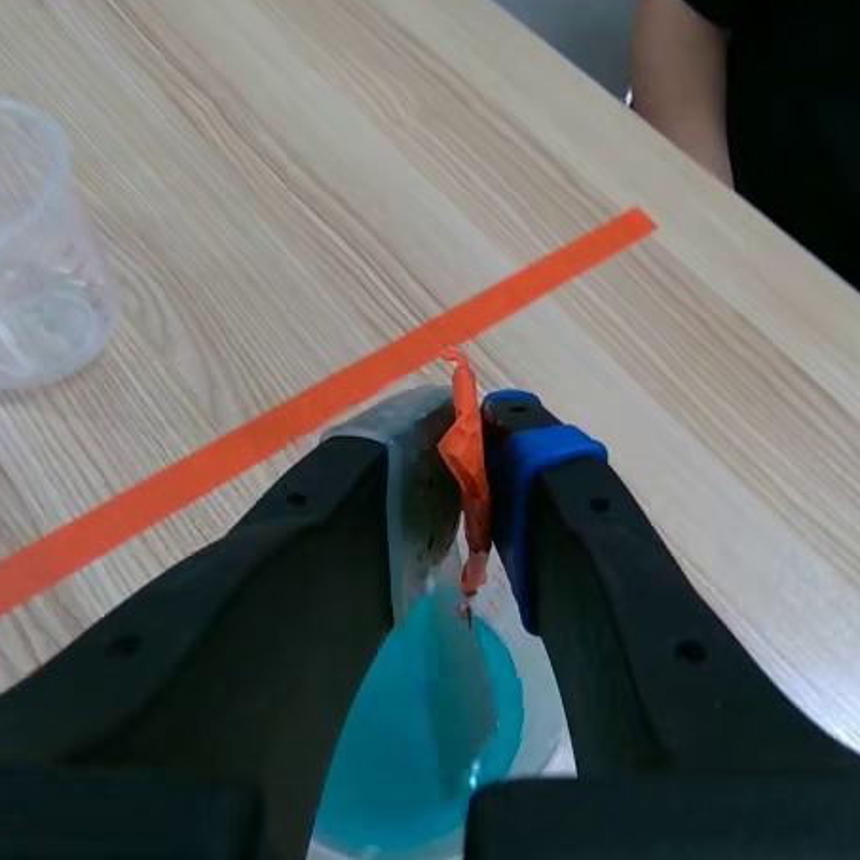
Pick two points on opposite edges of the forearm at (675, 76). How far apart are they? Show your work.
Physical size: about 7.7 cm
Endpoints: (633, 78), (724, 74)
Size in pixels = sqrt((724 - 633)^2 + (78 - 74)^2) = 91 px
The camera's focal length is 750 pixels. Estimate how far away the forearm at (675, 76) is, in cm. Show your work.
Distance = focal length * physical size / size in pixels = 750 * 7.7 / 91 = 63.5 cm
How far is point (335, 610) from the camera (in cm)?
9.0
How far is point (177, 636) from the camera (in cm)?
6.4
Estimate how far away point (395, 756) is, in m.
0.24
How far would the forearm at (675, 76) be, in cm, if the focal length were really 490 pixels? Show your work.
Distance = focal length * physical size / size in pixels = 490 * 7.7 / 91 = 41.5 cm
